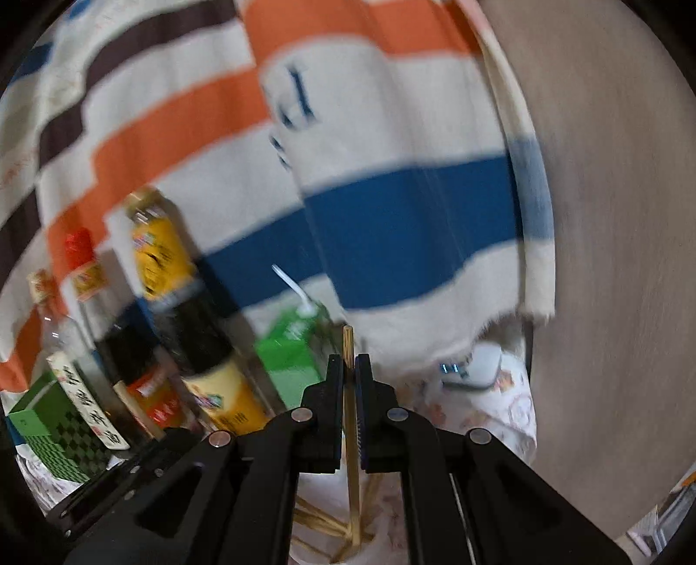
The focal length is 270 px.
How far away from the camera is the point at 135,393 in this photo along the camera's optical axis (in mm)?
183

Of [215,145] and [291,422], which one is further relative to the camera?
[215,145]

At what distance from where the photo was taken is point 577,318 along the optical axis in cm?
14.1

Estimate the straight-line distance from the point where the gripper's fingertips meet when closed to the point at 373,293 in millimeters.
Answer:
38

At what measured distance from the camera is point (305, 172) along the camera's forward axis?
0.116 meters

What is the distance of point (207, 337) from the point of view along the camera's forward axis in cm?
18.0

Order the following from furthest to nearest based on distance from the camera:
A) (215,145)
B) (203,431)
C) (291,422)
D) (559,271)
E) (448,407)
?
(203,431)
(448,407)
(215,145)
(559,271)
(291,422)

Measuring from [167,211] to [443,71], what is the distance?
0.230 m

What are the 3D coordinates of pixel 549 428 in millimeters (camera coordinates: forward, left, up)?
(185, -201, -136)

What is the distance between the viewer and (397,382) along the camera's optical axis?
0.151 meters

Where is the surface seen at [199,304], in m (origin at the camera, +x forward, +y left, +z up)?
(0.178, 0.112, -0.009)

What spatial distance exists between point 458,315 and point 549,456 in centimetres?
22.6

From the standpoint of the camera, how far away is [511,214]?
15.5 cm

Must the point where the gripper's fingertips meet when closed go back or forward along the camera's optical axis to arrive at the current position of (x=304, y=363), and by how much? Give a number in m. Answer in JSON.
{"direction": "forward", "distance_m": 0.055}

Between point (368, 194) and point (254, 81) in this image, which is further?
point (254, 81)

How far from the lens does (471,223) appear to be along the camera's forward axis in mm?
155

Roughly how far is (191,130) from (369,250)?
0.588ft

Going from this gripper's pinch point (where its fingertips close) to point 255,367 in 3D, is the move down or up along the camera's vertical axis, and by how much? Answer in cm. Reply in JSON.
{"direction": "down", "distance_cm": 3.4}

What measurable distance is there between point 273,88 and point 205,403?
0.741 feet

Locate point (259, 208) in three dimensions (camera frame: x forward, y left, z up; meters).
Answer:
(0.201, 0.073, 0.069)

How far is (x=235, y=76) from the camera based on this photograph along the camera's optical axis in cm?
15.4

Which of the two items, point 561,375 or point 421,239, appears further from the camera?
point 561,375

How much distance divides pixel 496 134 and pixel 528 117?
0.107ft

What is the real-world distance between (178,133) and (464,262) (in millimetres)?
236

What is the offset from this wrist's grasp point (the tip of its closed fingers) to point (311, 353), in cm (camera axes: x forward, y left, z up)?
(5.4, 2.7, -0.6)

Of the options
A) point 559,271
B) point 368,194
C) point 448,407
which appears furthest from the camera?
point 448,407

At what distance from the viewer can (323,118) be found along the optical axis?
10.2 cm
